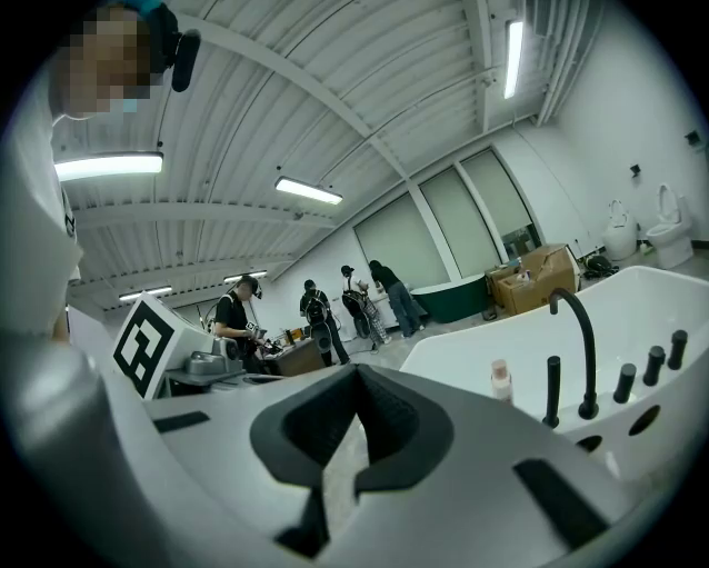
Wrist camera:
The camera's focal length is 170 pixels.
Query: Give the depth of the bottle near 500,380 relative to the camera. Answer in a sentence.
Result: From the lens, the bottle near 500,380 is about 25.2 cm away.
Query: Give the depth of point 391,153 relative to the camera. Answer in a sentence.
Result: From the lens, point 391,153 is about 241.2 cm away.
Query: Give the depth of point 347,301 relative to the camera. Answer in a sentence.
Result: From the lens, point 347,301 is about 301.9 cm away.
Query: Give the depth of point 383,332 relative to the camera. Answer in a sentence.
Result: From the lens, point 383,332 is about 299.1 cm away.
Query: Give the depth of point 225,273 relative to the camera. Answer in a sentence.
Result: From the lens, point 225,273 is about 420.6 cm away.
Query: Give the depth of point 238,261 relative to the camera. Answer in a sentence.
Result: From the lens, point 238,261 is about 379.8 cm away.
